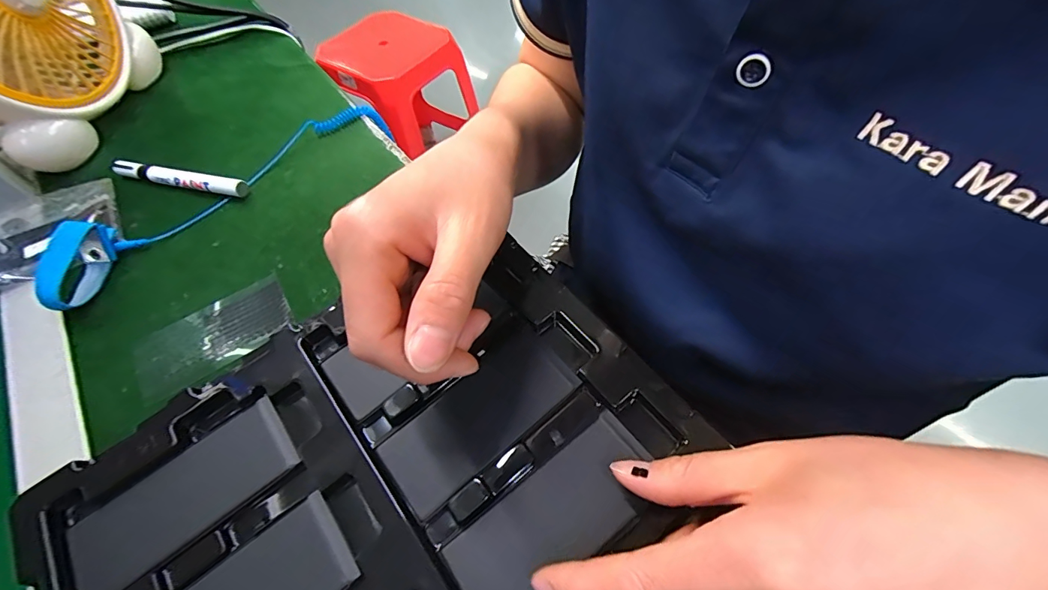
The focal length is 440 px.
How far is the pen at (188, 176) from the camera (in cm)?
41.2
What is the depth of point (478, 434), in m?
0.220
